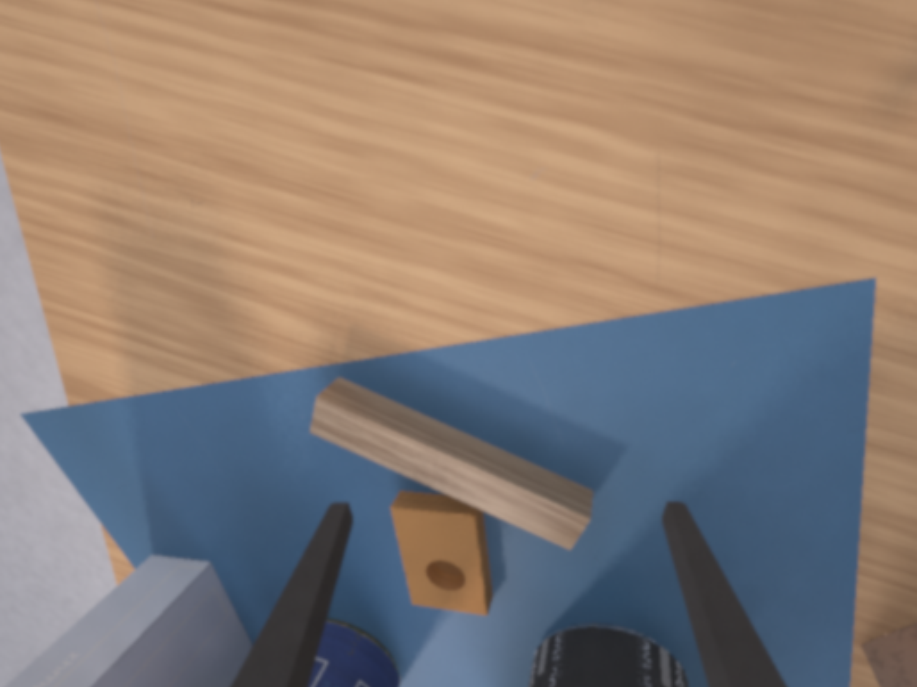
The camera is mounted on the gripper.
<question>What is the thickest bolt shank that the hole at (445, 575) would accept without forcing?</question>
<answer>1.9 centimeters</answer>
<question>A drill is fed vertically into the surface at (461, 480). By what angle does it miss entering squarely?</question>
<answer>0°</answer>
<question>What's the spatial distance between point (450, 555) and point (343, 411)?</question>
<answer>8.1 centimeters</answer>
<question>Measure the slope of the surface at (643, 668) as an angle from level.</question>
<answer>90°</answer>
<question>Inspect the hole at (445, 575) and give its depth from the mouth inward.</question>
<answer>0.9 centimeters</answer>
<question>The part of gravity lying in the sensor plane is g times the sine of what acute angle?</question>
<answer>29°</answer>
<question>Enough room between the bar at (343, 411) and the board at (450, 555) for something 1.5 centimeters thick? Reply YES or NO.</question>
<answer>NO</answer>
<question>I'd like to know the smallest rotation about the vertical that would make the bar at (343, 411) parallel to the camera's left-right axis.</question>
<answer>18°</answer>
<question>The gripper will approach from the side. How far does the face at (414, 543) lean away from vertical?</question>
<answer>90°</answer>
